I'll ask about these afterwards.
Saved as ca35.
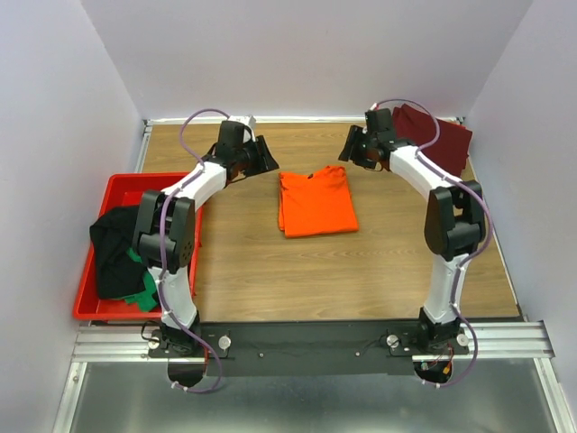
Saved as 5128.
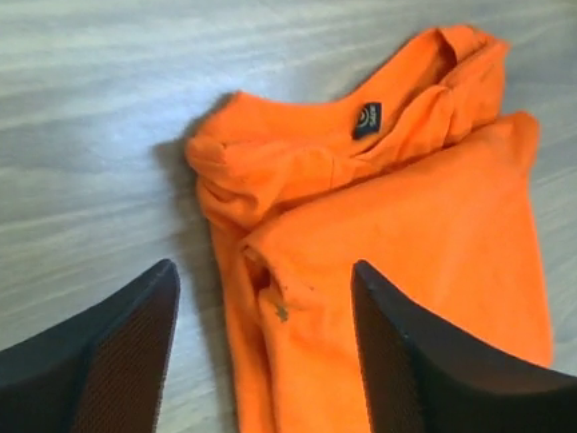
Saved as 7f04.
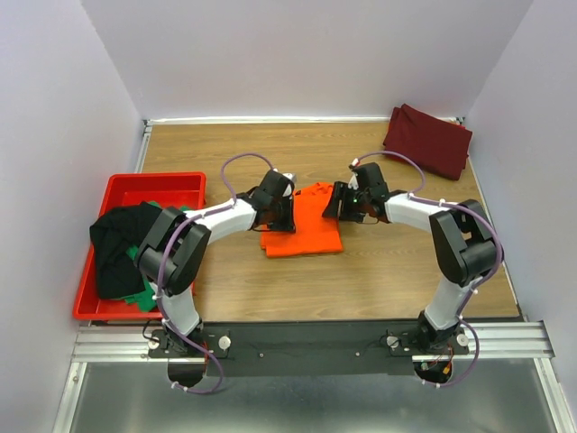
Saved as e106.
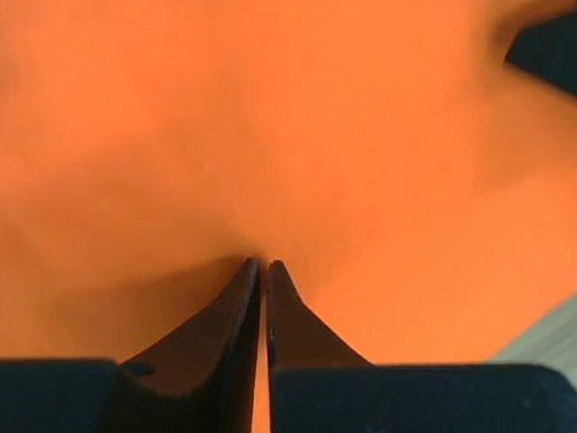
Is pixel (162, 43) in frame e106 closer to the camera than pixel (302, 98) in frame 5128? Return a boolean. true
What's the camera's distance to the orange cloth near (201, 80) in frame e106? 12.6 cm
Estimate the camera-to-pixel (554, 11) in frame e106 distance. 16.0 cm
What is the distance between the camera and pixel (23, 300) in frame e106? 12.9 cm
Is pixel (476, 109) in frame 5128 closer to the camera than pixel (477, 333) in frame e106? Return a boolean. false
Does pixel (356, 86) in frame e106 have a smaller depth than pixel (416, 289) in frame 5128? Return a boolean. true
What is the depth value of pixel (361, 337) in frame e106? 17.8 cm
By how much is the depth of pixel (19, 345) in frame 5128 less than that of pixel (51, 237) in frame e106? 3.9 cm
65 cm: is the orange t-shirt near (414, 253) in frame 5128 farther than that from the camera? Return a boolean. false
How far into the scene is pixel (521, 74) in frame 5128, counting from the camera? 35.9 cm
